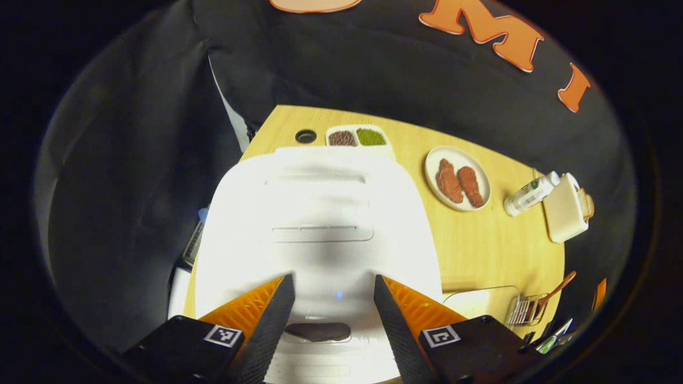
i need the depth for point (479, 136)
58.7 centimetres

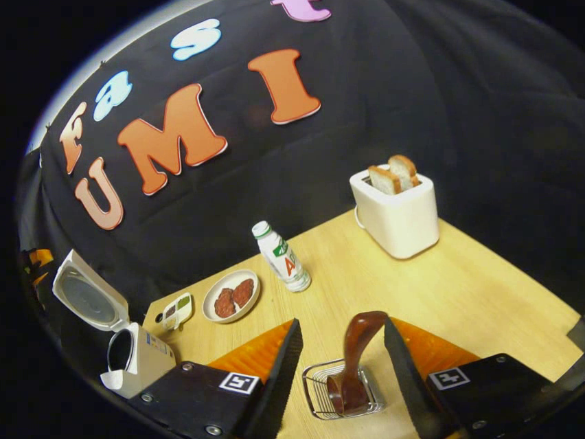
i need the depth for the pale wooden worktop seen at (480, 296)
24.5 centimetres

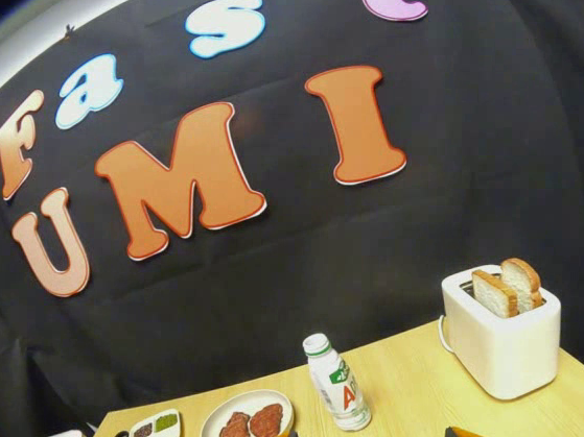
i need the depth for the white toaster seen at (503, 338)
33.2 centimetres

